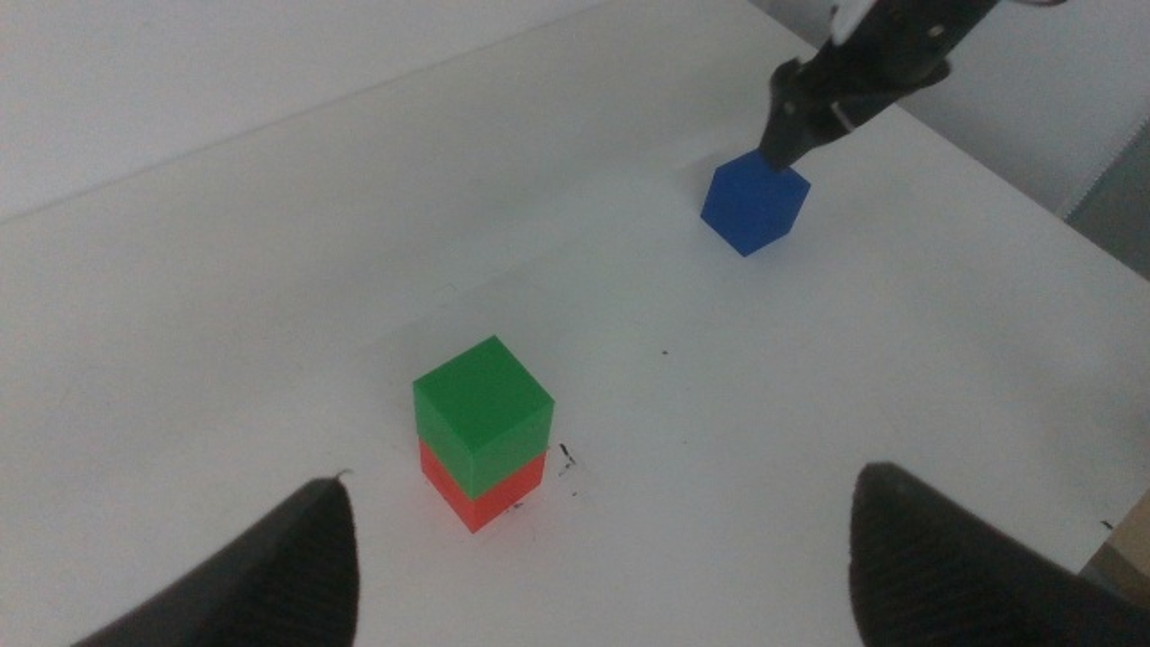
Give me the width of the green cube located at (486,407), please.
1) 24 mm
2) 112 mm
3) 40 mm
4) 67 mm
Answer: 4) 67 mm
